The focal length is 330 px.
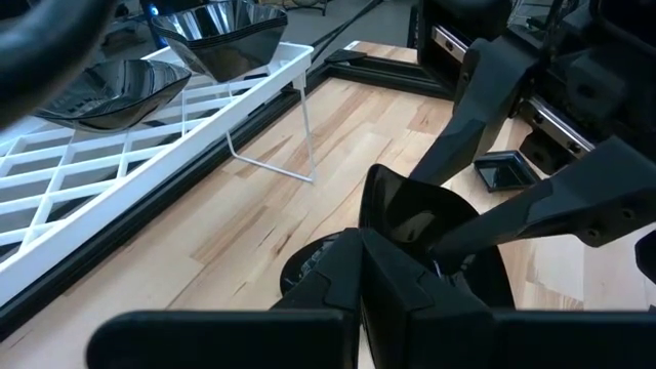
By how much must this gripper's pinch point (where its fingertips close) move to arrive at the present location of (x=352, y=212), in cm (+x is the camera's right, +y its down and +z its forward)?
(1.4, 0.8, 25.0)

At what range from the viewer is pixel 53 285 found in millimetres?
296

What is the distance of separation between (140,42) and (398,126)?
3.786 metres

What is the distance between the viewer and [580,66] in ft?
0.426

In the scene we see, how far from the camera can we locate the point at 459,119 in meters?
0.157

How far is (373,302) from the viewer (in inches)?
3.35

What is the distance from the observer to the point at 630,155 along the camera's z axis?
0.386ft

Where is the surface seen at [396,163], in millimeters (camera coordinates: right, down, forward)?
(83, -31, 419)

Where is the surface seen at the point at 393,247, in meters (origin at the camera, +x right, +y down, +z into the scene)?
(0.017, 0.016, 0.089)

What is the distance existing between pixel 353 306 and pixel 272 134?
17.28 inches

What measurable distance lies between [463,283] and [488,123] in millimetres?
77

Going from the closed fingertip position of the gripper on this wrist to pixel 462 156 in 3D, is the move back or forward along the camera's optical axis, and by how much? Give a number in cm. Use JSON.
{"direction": "forward", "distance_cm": 4.9}

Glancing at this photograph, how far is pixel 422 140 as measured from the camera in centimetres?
45.1

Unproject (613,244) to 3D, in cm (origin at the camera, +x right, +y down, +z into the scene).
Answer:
(26.8, 5.4, 31.1)

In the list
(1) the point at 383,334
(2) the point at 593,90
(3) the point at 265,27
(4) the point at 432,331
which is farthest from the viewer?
(3) the point at 265,27

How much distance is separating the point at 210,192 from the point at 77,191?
0.217 meters

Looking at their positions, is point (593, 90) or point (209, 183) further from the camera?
point (209, 183)

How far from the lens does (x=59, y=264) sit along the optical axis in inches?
11.98

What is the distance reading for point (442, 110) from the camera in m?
0.509

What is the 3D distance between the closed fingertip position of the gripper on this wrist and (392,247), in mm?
22

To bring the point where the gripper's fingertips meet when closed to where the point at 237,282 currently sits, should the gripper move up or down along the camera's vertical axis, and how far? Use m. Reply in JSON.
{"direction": "down", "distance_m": 0.067}

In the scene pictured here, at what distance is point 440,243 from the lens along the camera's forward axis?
0.520 ft

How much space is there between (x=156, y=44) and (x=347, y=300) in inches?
151.34

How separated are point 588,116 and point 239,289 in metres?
0.274

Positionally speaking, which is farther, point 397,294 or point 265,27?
point 265,27

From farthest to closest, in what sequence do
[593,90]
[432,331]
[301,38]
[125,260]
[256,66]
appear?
[301,38], [125,260], [256,66], [593,90], [432,331]

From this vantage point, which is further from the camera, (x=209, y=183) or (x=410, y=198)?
(x=209, y=183)
